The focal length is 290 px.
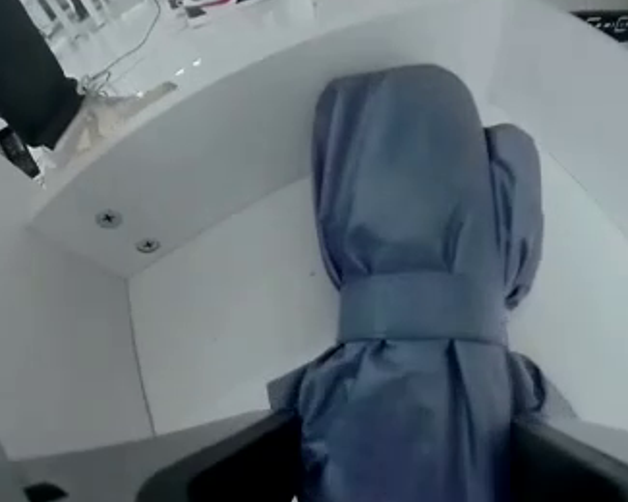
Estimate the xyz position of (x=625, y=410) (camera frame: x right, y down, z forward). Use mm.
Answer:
(154, 82, 81)

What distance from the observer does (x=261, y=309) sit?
16.2 centimetres

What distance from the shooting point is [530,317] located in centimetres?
11.8

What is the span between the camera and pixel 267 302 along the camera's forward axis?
0.533ft

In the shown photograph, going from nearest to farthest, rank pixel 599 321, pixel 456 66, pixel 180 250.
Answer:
pixel 599 321
pixel 456 66
pixel 180 250

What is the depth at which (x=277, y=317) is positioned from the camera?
6.19 inches

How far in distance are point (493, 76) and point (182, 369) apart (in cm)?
27.5

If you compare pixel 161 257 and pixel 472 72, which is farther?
pixel 161 257

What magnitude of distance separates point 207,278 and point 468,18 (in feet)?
0.702

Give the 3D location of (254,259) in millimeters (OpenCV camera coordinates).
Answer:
(-35, 5, 175)

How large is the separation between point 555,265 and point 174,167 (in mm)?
211

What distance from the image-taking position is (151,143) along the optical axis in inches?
5.44

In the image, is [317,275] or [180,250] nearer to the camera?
[317,275]

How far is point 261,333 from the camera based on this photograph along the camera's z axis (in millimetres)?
156

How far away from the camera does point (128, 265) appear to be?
0.625 ft

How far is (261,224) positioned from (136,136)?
8.3 centimetres

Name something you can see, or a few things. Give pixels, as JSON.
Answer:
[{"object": "folded blue umbrella", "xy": [414, 342]}]

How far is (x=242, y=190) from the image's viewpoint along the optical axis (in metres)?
0.180
